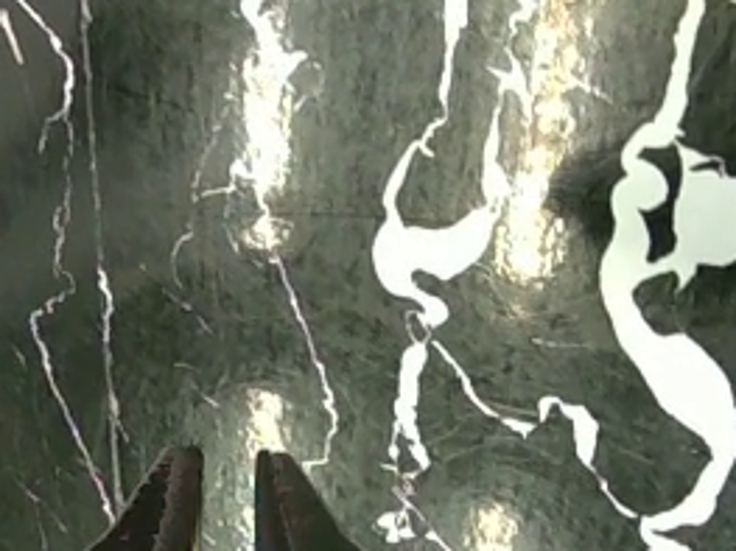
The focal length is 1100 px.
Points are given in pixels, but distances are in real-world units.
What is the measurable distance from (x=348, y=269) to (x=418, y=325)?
1.6 cm

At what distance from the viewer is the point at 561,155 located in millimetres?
166

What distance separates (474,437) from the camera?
195 mm

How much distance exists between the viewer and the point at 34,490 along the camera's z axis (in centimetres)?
28.4

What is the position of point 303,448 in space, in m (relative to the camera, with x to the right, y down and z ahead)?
(-0.013, 0.035, 0.220)

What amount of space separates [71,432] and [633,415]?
5.71 inches

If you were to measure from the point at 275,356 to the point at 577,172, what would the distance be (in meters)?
0.075

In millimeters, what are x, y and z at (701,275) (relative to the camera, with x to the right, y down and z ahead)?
(47, 0, 162)

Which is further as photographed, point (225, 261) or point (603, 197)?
point (225, 261)

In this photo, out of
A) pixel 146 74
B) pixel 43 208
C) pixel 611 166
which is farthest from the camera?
pixel 43 208

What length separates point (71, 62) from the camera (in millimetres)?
214

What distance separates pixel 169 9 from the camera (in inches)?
7.69

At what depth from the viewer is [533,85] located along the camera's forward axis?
6.45 inches

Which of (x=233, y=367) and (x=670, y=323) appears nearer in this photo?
(x=670, y=323)

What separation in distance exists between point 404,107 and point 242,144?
0.116 feet

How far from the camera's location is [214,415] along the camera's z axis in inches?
9.12

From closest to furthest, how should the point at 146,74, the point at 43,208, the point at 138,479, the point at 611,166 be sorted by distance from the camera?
the point at 138,479, the point at 611,166, the point at 146,74, the point at 43,208

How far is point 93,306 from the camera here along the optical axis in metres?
0.239

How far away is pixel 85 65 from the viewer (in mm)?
212

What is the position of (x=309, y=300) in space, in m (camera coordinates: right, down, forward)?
(-0.011, 0.005, 0.204)

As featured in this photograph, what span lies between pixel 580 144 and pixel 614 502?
61 mm

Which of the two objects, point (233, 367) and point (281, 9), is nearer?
point (281, 9)

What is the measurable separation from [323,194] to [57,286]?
0.083 meters
